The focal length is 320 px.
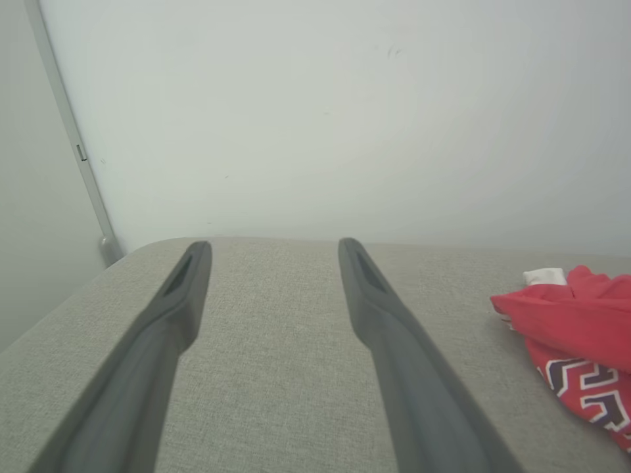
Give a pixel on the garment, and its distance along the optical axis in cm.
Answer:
(613, 328), 21.7 cm

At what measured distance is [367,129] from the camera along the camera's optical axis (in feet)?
1.85

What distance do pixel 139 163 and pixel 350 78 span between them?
18.79 inches

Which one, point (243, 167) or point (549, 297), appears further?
point (243, 167)

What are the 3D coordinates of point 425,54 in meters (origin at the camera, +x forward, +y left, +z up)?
(0.503, -0.171, 0.284)

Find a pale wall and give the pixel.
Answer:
(330, 118)

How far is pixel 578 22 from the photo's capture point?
0.46 m

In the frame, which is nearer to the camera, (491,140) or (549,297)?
(549,297)

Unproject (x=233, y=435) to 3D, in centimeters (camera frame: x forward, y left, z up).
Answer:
(21.6, 5.6, -13.5)

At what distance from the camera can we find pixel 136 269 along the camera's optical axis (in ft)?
1.40

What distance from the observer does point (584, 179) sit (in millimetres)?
549

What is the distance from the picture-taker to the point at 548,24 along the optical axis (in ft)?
1.52

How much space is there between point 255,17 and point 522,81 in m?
0.43

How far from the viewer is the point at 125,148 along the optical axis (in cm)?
65.8

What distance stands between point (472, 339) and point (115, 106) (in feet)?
2.39

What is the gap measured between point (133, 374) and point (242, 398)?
0.20 meters

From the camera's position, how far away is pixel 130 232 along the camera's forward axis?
0.76 m

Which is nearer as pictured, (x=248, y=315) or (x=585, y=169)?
(x=248, y=315)

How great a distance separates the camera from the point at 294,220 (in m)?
0.67
